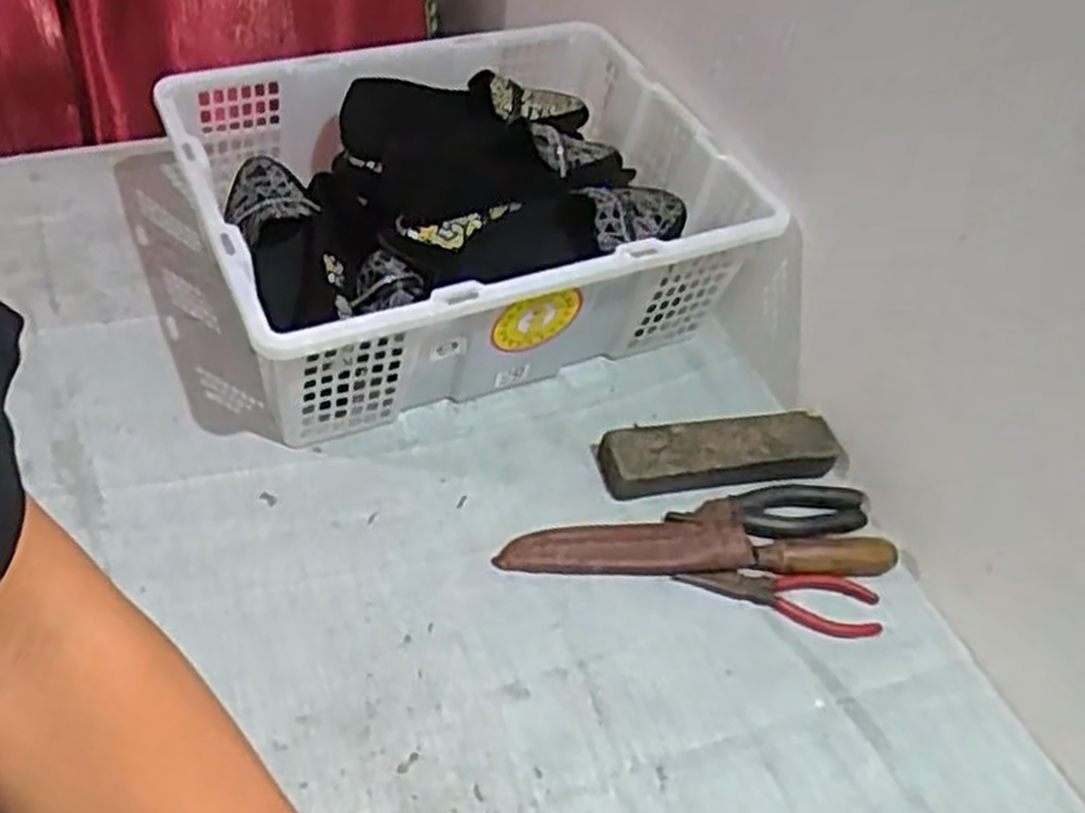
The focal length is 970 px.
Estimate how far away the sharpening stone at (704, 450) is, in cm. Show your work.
Edge pixels: (598, 470), (838, 440)
Real size: about 20.2 cm
Apparent size = sqrt((838 - 598)^2 + (470 - 440)^2) = 242 px
Distance from the camera = focal length * real size / apparent size = 970 * 20.2 / 242 = 81.0 cm
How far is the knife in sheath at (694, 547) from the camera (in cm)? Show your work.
Edge pixels: (499, 550), (896, 547)
Real size: about 31.0 cm
Apparent size = sqrt((896 - 499)^2 + (550 - 547)^2) = 397 px
Distance from the camera = focal length * real size / apparent size = 970 * 31.0 / 397 = 75.7 cm
